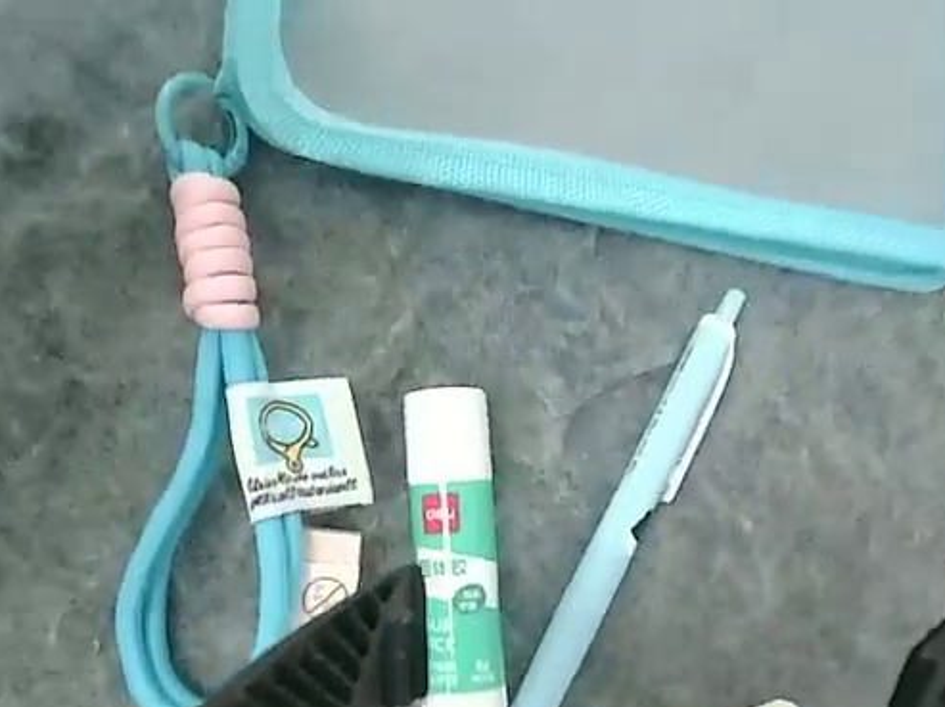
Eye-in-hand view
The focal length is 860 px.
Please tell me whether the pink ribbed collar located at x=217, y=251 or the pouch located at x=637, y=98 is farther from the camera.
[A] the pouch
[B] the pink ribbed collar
[A] the pouch

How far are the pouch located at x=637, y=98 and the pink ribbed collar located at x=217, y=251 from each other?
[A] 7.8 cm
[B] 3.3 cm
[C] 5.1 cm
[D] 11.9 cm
[D] 11.9 cm

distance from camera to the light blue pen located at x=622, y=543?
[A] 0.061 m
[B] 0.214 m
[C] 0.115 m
[B] 0.214 m

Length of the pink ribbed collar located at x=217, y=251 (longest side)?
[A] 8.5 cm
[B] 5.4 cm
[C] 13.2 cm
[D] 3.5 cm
[D] 3.5 cm

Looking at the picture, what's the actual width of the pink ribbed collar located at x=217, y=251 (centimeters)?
1.6 cm

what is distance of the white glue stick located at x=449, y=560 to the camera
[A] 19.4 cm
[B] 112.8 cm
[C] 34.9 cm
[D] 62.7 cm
[A] 19.4 cm

